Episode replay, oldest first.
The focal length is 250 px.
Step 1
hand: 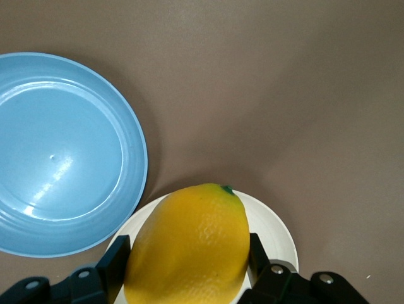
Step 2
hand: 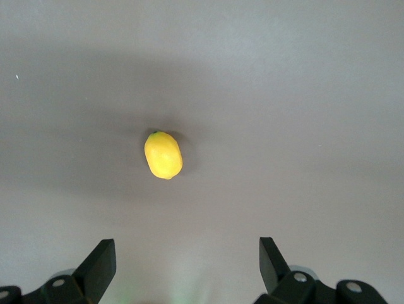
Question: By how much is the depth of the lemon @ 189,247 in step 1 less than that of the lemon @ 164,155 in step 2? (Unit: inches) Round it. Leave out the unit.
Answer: 12

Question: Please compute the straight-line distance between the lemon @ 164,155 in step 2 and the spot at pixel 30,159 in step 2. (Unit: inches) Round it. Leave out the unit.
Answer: 11

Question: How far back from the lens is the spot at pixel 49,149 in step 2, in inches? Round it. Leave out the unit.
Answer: 19

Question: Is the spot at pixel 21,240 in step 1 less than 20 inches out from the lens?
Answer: Yes

